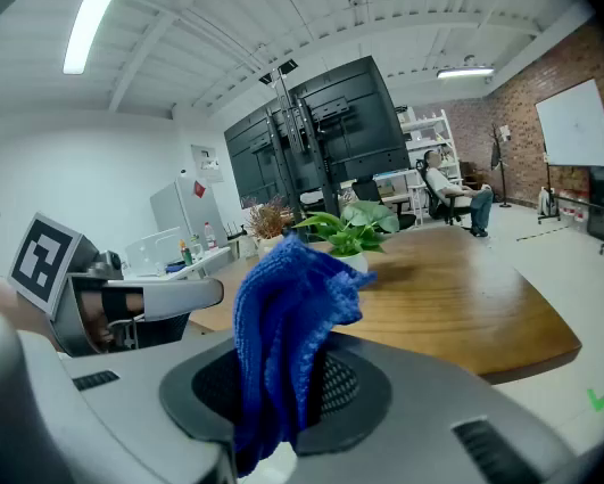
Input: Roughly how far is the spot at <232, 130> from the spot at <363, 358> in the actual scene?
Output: 1.568 meters.
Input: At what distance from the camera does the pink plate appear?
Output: I don't see any pink plate in this image.
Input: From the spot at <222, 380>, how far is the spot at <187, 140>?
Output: 2.960 meters.
